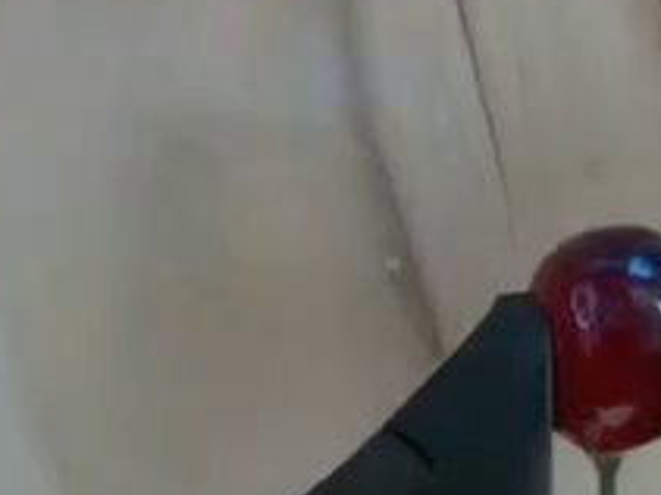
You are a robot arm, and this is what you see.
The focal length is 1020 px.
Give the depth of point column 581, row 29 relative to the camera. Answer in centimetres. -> 12.2 cm.
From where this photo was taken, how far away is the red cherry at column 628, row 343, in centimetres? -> 9.8 cm.
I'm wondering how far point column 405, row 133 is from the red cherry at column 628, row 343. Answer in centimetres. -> 4.4 cm.
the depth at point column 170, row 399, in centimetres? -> 14.2 cm.
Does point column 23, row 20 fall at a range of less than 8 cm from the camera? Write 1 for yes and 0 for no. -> 0
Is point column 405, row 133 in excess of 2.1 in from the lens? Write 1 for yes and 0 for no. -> 1
